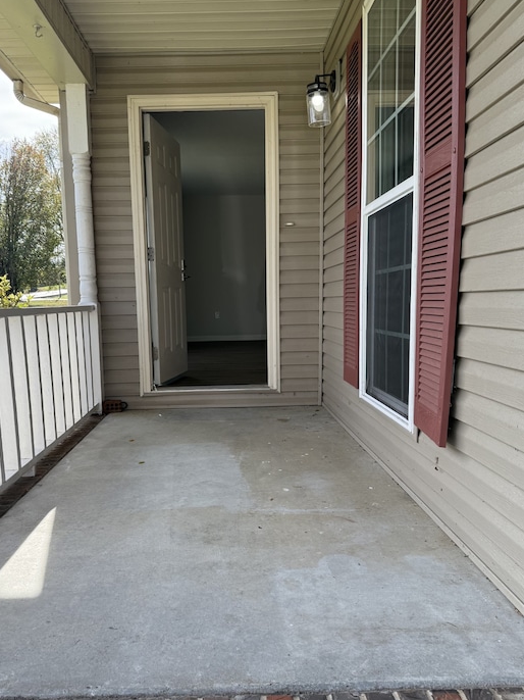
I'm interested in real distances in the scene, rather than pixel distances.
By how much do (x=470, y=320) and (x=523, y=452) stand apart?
48cm

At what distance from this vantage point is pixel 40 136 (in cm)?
1252

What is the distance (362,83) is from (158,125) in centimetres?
202

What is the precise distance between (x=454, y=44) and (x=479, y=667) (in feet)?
6.00

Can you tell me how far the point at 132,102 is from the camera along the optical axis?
3938 millimetres

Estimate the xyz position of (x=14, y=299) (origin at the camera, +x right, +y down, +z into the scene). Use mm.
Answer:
(-3123, -632, 6414)

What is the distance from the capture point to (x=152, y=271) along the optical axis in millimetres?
4154

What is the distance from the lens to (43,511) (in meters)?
2.03

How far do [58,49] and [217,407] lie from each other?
2.64m

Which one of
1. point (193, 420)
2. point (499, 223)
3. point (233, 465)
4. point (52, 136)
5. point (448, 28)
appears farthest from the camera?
point (52, 136)

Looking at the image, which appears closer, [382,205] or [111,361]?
[382,205]

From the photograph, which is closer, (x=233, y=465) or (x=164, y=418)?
(x=233, y=465)

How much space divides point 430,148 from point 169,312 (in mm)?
2948

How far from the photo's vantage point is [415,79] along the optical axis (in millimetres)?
2157

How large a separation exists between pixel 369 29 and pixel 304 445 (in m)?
2.28

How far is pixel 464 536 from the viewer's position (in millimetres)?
1711

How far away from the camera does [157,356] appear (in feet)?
13.8

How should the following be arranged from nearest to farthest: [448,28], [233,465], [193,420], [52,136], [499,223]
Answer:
[499,223] → [448,28] → [233,465] → [193,420] → [52,136]

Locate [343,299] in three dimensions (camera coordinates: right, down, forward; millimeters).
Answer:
(521, -322, 3402)

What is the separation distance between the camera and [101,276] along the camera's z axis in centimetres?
403

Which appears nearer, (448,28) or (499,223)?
(499,223)

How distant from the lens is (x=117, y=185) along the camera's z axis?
400 cm

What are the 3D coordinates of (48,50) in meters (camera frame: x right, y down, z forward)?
(-1.34, -1.86, 3.25)
